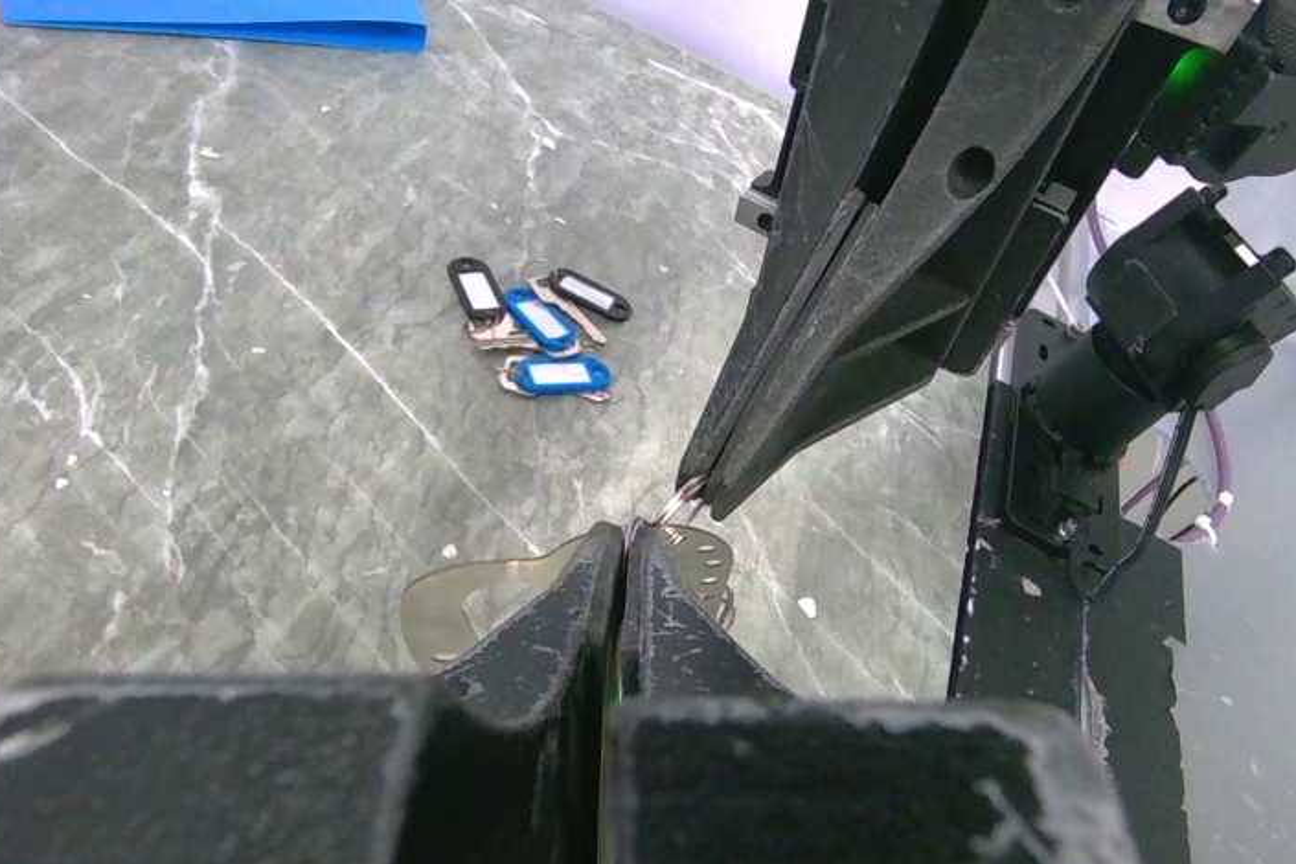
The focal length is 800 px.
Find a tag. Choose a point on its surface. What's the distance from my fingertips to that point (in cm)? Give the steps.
Where the fingertips would meet: at (630, 539), depth ≈ 14.9 cm
Tag: at (576, 285), depth ≈ 43.0 cm
Forward = object depth − fingertip depth = 43.0 − 14.9 = 28.1 cm
Right of the fingertips ≈ -4.1 cm
Down from the fingertips ≈ -10.4 cm
Total distance = √(forward² + right² + down²) = √(28.1² + (-4.1)² + (-10.4)²) = 30.2 cm
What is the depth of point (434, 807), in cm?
3.5
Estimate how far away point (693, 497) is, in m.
0.162
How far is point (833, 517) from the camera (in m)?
0.395
